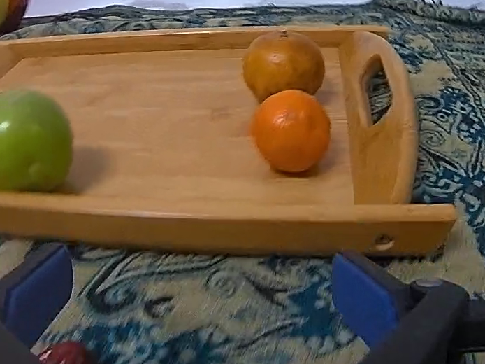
The big orange at pixel (x=288, y=124) lies at roughly 264 millimeters from the camera.
The distance between the lens and the wooden tray at pixel (x=168, y=165) is 300 millimeters.
Side to side, the width of the big orange at pixel (x=288, y=124) is about 40 millimeters.
